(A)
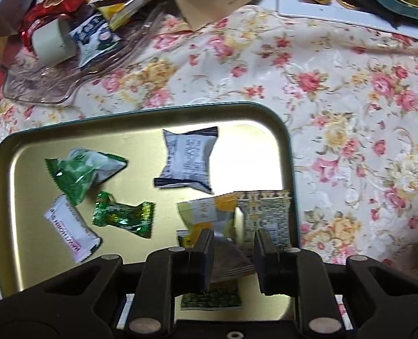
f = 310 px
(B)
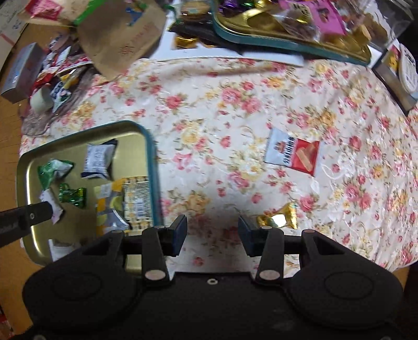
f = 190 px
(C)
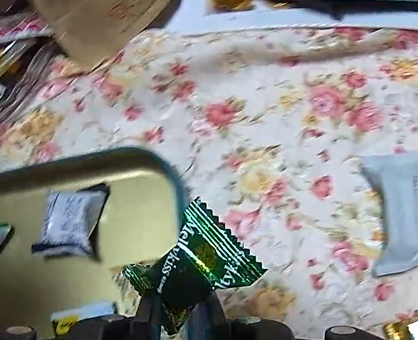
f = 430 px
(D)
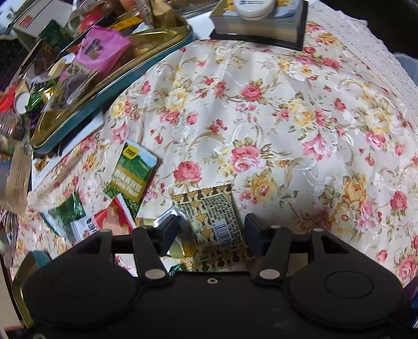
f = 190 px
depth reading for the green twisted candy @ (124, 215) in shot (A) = 10.5 in
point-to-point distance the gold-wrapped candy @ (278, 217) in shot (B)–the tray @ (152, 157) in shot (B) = 6.8 in
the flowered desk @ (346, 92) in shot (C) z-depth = 12.4 in
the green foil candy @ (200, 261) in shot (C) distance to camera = 5.2 in
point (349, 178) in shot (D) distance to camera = 5.7 in
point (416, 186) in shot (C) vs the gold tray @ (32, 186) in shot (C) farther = The gold tray @ (32, 186) in shot (C)
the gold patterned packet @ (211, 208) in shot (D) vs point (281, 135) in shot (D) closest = The gold patterned packet @ (211, 208) in shot (D)
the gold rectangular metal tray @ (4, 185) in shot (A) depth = 11.2 in
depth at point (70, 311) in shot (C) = 11.3 in
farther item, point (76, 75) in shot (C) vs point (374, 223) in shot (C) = Point (76, 75) in shot (C)
